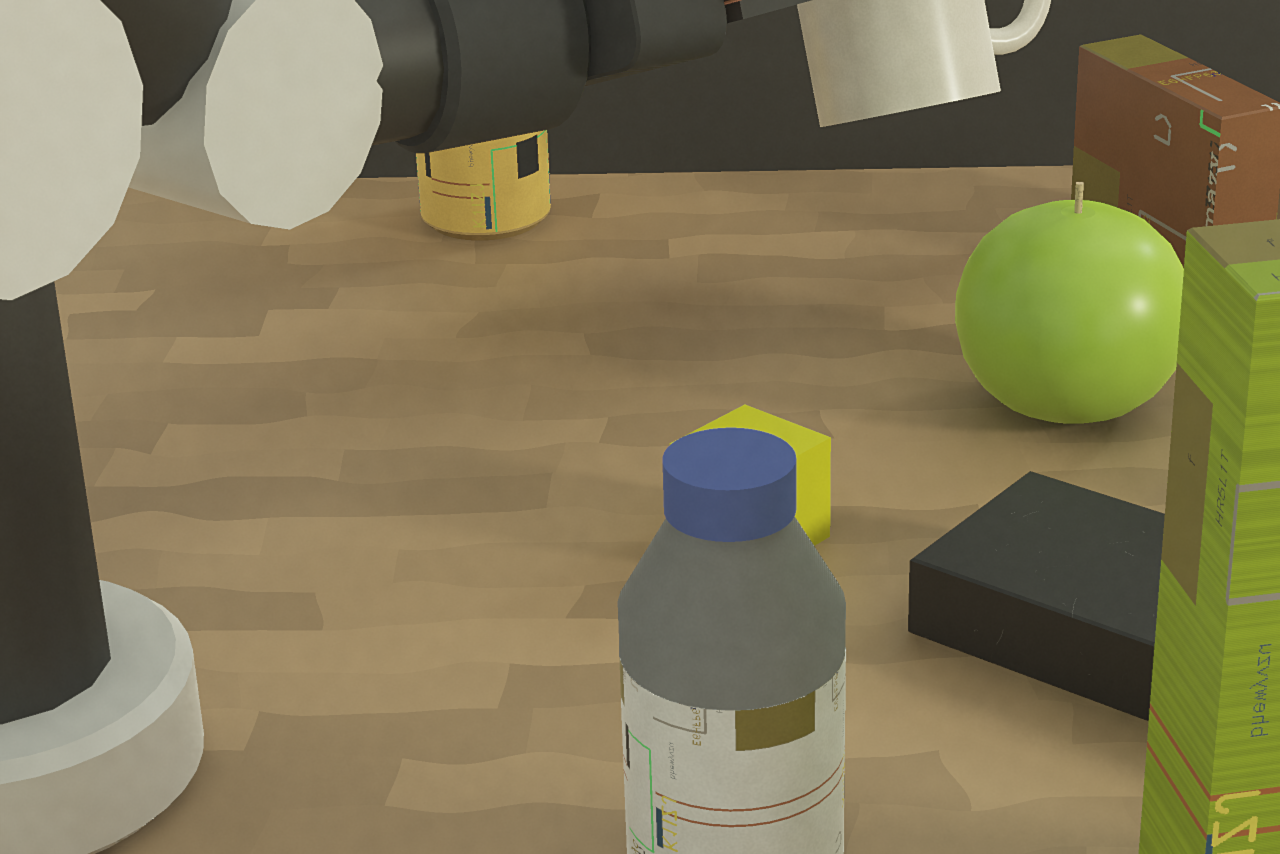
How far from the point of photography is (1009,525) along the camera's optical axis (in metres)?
0.716

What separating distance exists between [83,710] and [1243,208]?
1.561 ft

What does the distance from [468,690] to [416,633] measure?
36 mm

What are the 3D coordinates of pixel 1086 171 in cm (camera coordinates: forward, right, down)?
(96.5, 17.5, -10.0)

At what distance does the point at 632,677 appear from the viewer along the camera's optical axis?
1.843ft

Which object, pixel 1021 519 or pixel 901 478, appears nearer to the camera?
pixel 1021 519

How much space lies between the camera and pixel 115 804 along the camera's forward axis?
624 mm

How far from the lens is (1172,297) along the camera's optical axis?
794mm

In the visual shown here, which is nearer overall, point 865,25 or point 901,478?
point 901,478

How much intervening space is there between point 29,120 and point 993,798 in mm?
296

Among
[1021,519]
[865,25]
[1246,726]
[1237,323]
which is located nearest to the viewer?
[1237,323]

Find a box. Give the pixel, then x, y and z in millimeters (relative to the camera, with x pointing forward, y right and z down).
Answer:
(1173, 139), at (905, 196, -106)

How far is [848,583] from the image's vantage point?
739 mm

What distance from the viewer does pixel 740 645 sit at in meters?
0.544

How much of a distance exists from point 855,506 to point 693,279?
0.619 ft

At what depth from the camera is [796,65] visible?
1.289m

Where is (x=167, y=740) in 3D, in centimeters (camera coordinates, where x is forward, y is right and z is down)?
(63.6, -12.2, 8.1)

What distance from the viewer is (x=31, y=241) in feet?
1.854
